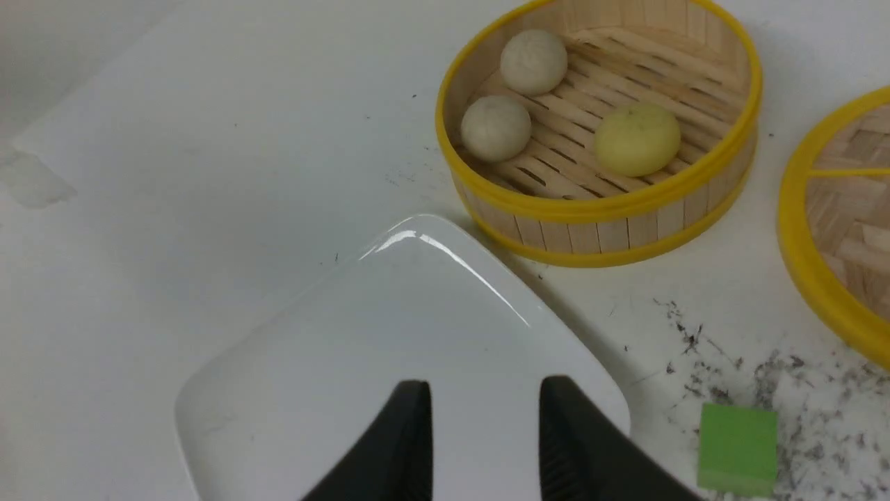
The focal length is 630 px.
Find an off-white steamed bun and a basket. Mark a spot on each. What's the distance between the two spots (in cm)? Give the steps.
Off-white steamed bun: pixel (496, 124), depth: about 44.4 cm
Basket: pixel (659, 51), depth: about 48.4 cm
Offset across the image: about 14.3 cm
Depth offset = 48.4 - 44.4 = 4.0 cm
Distance = sqrt(offset across the image^2 + depth offset^2) = sqrt(14.3^2 + 4.0^2) = 14.8 cm
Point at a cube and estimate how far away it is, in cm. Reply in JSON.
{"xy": [737, 432], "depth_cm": 31.1}
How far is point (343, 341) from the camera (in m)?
0.441
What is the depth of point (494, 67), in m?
0.502
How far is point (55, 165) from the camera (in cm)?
67.8
